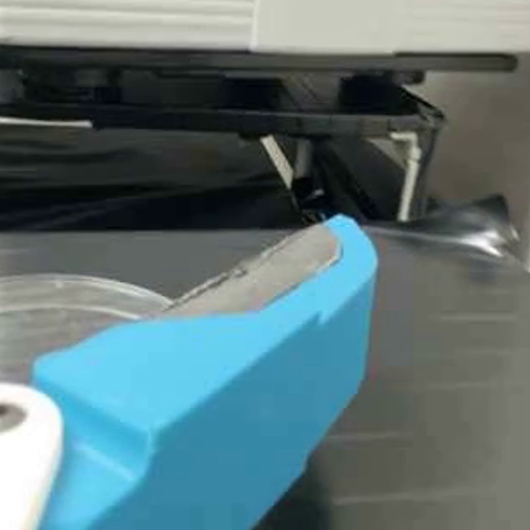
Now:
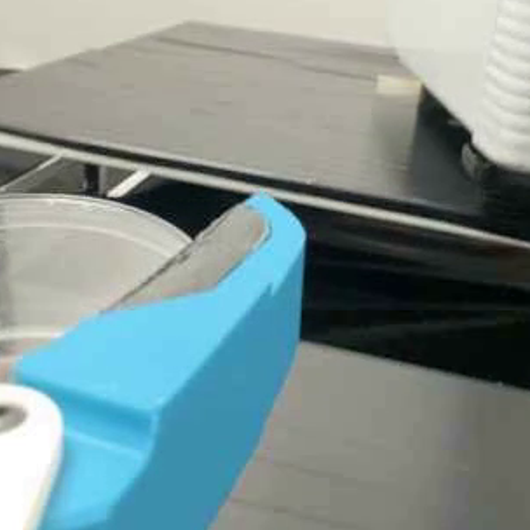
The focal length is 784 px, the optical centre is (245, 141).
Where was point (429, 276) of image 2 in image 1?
[27, 188]
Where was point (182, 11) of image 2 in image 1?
out of view
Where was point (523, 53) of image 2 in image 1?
out of view
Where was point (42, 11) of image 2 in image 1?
out of view
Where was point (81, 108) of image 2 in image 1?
out of view
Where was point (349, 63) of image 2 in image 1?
out of view
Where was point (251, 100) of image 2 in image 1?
out of view
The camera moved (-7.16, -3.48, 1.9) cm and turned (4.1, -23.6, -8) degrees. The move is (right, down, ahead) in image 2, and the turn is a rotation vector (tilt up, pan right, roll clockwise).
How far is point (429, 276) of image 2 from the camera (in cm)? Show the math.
Match in image 1: (27, 188)
Lens distortion: small
Without the rotation = (27, 188) rotated by (-4.1, 23.6, 8) degrees = (347, 235)
Disparity in x = 347 - 429 = -82 px
Pixels from centre = 347 - 245 = 102 px
Depth = (focal length * move right - pixels from centre * move ahead) / disparity = (784 * (-7.16) - 102 * 1.9) / (-82) = (-5613.44 - 193.8) / (-82) = -5807.24 / (-82) = 70.8 cm
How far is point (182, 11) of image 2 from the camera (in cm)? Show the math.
Match in image 1: out of view, so can't triangulate
Estimated depth ≈ 114.8 cm
